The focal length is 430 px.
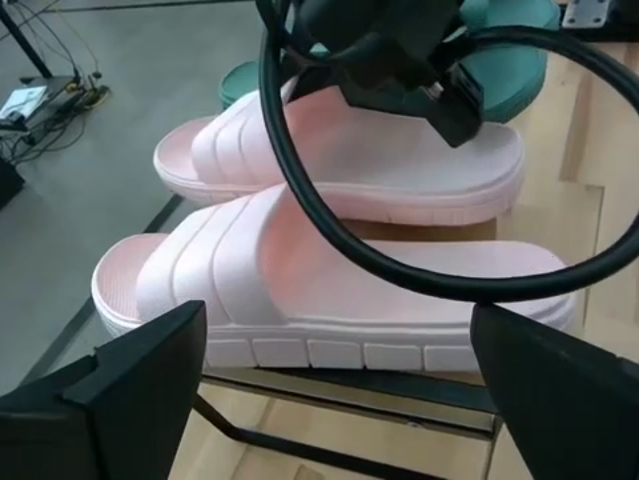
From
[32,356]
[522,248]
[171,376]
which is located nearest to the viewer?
[171,376]

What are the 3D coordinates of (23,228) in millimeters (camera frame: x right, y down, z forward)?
(-1473, -56, 2067)

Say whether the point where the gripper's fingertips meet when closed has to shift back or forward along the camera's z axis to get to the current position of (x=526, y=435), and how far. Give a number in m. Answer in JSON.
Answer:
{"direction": "back", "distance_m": 0.023}

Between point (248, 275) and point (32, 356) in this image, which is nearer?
point (248, 275)

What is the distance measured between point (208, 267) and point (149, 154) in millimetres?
2264

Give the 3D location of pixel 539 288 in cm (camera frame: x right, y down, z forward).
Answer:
(5.5, 1.2, 10.9)

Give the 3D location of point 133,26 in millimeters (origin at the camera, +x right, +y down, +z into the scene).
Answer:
(-1512, -1736, 3432)

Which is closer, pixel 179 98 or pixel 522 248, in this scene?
pixel 522 248

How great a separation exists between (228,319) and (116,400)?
12.6 centimetres

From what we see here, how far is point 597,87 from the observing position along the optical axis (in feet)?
1.800

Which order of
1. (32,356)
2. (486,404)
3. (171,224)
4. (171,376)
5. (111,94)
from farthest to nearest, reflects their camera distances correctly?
(111,94) → (171,224) → (32,356) → (486,404) → (171,376)

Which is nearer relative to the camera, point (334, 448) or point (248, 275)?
point (248, 275)

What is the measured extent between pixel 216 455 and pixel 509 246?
29.6cm

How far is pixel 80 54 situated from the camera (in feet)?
10.525

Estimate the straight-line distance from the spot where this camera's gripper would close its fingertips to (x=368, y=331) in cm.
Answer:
7.1

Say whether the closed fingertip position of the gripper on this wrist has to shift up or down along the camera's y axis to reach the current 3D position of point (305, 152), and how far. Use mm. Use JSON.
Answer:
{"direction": "up", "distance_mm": 76}

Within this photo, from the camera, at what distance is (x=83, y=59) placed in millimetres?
3160

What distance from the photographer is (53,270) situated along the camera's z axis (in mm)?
1834

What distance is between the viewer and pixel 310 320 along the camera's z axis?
0.594 ft

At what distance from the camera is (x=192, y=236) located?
21.2cm

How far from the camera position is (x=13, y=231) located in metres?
2.075

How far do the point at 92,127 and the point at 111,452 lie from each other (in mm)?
2918

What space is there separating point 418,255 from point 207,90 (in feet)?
8.431

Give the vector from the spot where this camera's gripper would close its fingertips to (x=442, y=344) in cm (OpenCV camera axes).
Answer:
(4.3, 2.2, 6.3)

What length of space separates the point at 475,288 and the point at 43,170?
2812mm

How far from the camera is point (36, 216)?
2.109 m

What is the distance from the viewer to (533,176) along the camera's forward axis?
1.577 feet
